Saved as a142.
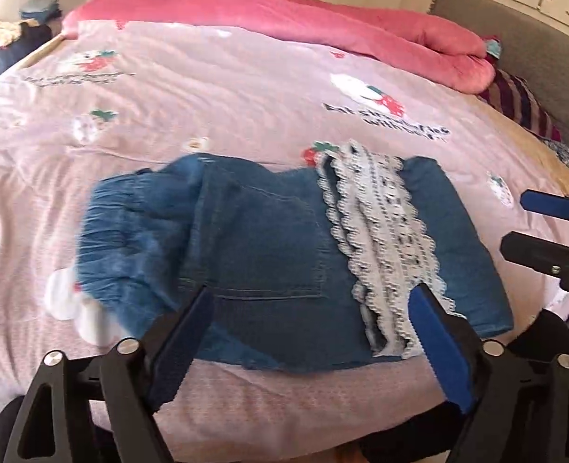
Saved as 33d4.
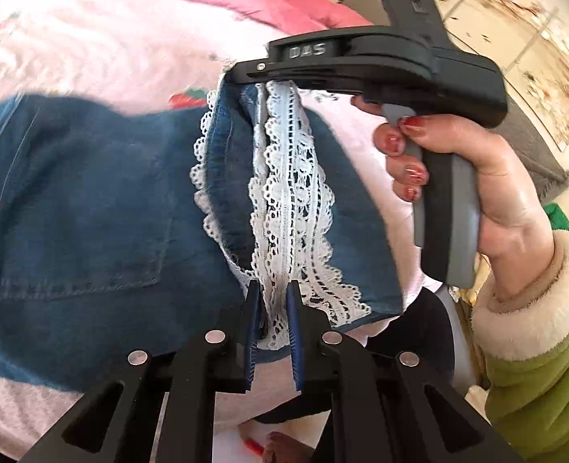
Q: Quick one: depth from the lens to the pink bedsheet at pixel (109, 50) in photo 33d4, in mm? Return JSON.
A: {"value_mm": 195}
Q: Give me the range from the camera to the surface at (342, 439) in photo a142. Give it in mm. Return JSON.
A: {"value_mm": 202}
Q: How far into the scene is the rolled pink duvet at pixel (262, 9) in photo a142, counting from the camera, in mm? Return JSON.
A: {"value_mm": 619}
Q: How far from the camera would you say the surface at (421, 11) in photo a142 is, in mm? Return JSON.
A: {"value_mm": 1936}
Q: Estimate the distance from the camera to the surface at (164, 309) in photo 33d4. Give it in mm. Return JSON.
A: {"value_mm": 108}
